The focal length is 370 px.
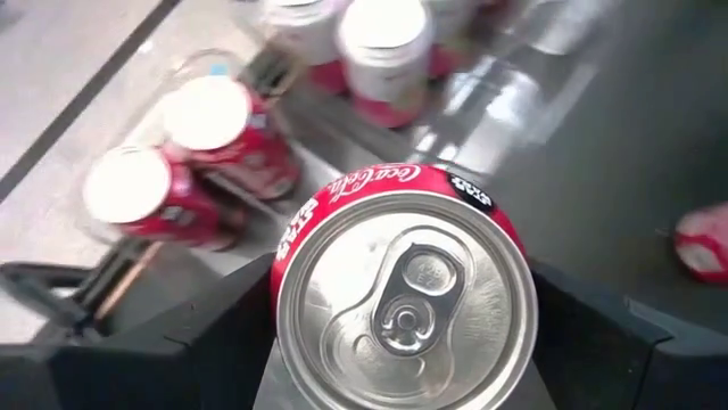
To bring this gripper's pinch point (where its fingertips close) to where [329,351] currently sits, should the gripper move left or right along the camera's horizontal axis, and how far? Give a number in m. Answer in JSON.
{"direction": "left", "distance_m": 0.018}

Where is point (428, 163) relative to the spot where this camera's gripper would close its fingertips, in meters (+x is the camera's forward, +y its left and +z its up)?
(0.247, -0.049, 0.063)

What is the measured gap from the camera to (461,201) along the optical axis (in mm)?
77

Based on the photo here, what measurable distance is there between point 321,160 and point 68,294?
0.909ft

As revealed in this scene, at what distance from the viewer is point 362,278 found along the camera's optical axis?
0.252 feet

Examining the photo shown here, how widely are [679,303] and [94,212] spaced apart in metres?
0.459

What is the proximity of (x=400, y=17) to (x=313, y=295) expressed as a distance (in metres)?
0.236

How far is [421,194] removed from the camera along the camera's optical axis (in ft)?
0.250

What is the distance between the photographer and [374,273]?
77mm

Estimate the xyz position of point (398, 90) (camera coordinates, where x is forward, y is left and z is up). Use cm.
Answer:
(29.2, -2.5, 9.4)

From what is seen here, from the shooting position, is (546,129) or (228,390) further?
(546,129)

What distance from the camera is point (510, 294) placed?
0.077 m

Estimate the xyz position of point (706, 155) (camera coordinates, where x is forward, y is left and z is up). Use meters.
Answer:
(0.335, -0.313, 0.049)

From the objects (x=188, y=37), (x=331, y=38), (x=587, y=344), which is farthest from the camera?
(x=188, y=37)

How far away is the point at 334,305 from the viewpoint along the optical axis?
3.03 inches

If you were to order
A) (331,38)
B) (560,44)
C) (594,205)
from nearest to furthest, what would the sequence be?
(331,38), (594,205), (560,44)

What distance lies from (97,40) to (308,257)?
5.755ft

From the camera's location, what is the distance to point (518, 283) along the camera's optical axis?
0.252 feet

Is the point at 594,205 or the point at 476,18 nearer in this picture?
the point at 594,205

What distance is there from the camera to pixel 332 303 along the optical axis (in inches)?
3.04

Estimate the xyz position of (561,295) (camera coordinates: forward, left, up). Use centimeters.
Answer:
(7.9, -4.2, -1.9)

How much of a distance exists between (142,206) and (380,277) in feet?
0.725

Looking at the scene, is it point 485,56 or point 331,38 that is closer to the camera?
point 331,38

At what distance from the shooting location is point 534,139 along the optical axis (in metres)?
0.353

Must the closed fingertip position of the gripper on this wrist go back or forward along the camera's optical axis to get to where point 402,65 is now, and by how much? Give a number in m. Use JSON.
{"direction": "forward", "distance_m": 0.154}

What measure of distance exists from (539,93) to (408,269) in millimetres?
351

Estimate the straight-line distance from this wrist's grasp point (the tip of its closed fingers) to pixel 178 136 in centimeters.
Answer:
20.7
